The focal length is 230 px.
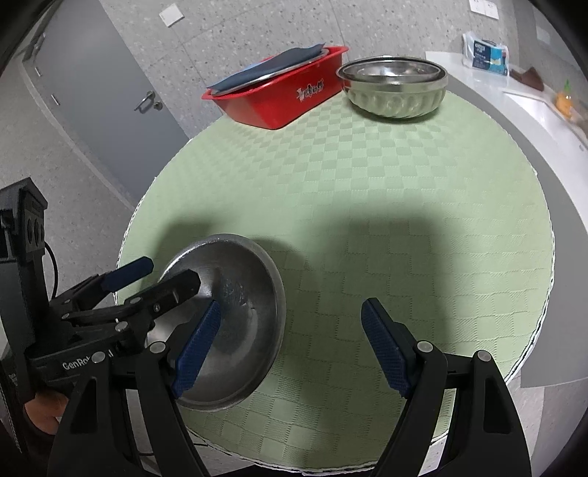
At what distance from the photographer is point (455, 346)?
4.11 inches

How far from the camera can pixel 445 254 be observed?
0.137 metres

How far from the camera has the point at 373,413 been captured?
0.104 m

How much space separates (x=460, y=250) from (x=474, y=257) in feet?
0.043

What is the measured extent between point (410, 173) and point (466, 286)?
4.47 inches

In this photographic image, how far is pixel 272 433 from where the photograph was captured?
0.113m

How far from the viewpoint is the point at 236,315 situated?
0.153 meters

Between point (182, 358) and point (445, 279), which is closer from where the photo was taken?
point (182, 358)

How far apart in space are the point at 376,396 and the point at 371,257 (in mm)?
98

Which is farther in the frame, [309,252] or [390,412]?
[309,252]

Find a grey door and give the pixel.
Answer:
(92,84)

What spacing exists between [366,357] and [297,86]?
31.3 cm

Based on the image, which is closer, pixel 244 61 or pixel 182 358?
pixel 182 358

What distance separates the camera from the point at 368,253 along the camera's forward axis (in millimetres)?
160

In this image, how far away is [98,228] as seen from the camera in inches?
46.94

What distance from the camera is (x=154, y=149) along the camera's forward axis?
1106 mm

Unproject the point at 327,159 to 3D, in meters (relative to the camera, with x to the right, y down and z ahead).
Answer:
(0.041, -0.088, 0.230)

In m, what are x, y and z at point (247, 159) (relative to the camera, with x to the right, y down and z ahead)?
(-0.057, -0.111, 0.288)
